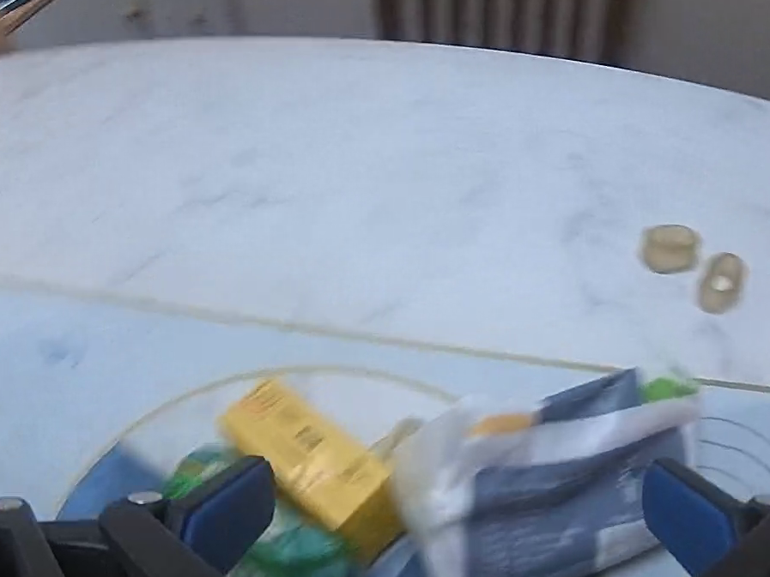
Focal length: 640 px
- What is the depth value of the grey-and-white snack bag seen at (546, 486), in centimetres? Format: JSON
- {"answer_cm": 20}
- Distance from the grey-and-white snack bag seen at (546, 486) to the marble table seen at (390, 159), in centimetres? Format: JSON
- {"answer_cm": 26}
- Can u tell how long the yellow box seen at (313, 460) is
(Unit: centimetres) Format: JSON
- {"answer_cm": 8}
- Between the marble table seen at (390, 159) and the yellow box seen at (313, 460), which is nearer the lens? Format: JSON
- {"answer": "yellow box"}
